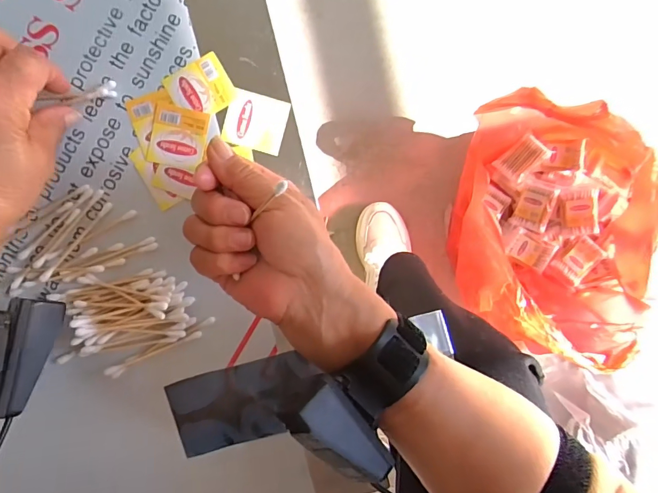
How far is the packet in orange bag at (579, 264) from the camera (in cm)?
68.5
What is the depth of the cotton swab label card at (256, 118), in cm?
30.2
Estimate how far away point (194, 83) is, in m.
0.296
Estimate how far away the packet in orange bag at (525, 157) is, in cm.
70.4
